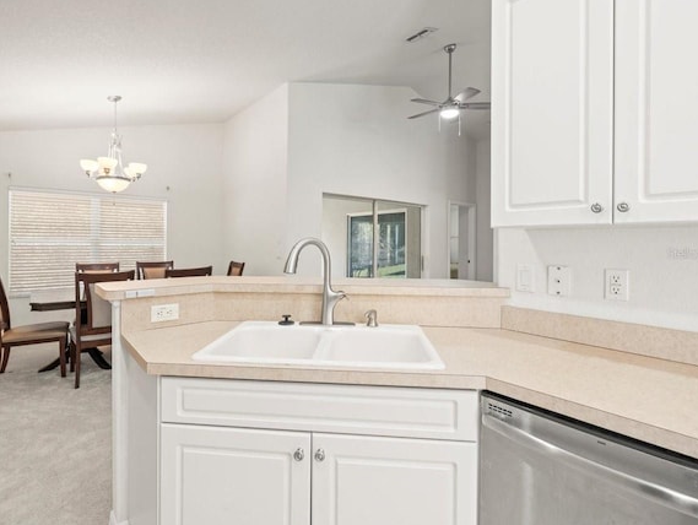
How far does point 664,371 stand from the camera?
4.17 ft

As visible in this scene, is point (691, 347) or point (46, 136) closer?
point (691, 347)

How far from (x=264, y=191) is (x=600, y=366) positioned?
4445 millimetres

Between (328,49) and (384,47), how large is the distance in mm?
553

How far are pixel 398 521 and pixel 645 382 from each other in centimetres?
77

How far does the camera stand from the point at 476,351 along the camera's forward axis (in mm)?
1450

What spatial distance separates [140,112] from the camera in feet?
16.4

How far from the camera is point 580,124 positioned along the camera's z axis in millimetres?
1284

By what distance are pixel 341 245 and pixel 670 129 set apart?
4356 millimetres

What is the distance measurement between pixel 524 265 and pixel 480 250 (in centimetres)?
591

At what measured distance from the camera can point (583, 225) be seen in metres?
1.31

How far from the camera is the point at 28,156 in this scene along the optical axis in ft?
16.0

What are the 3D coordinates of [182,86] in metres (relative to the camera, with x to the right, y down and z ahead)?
(-1.74, -1.83, 4.32)

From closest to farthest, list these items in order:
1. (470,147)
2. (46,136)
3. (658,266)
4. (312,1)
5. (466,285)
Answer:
1. (658,266)
2. (466,285)
3. (312,1)
4. (46,136)
5. (470,147)

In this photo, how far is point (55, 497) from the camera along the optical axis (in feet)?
6.52

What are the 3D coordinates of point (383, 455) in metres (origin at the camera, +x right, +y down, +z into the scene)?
(0.09, 0.54, 1.21)

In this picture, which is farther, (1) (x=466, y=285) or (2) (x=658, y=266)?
(1) (x=466, y=285)

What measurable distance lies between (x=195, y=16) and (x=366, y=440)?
3.07 meters

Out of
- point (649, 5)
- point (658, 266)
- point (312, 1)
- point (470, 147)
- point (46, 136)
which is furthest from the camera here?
point (470, 147)

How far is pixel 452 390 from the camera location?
1.19m

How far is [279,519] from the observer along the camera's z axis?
1.25m

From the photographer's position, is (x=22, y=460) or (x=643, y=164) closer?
(x=643, y=164)

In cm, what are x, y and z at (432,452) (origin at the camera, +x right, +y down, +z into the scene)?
(23, 52, 119)
